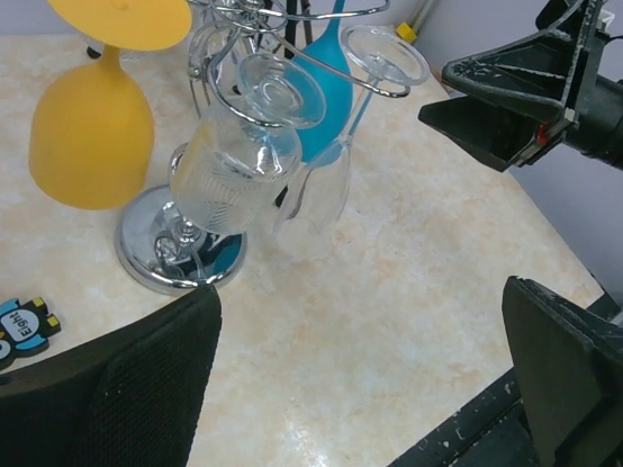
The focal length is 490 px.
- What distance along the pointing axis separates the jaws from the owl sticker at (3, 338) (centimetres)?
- About 12.2 cm.
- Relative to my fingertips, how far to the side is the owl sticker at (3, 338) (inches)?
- Left: 12.9 in.
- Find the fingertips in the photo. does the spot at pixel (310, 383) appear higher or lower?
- Lower.
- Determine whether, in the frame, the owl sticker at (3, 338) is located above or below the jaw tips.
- Below.
